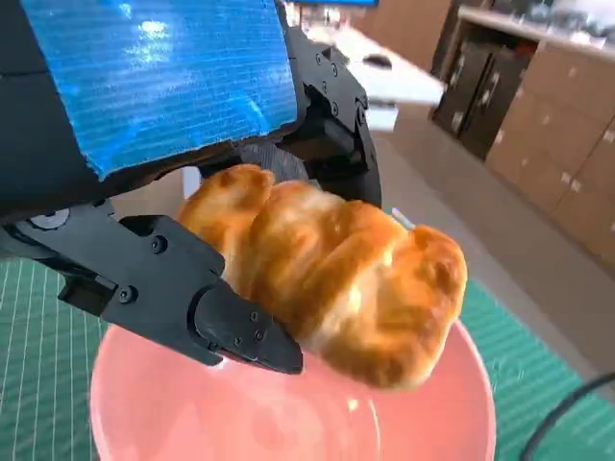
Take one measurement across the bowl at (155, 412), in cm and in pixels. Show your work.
True size ≈ 18.8 cm
Opposite edges: (91, 391), (491, 391)
Size in pixels = 491 - 91 = 400 px
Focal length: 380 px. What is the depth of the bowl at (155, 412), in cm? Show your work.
Distance from the camera = focal length * true size / size in pixels = 380 * 18.8 / 400 = 17.9 cm
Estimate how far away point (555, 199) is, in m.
1.914
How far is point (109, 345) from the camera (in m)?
0.175
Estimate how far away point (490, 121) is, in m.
2.425
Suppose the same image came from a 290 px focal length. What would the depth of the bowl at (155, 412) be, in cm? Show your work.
Distance from the camera = focal length * true size / size in pixels = 290 * 18.8 / 400 = 13.6 cm
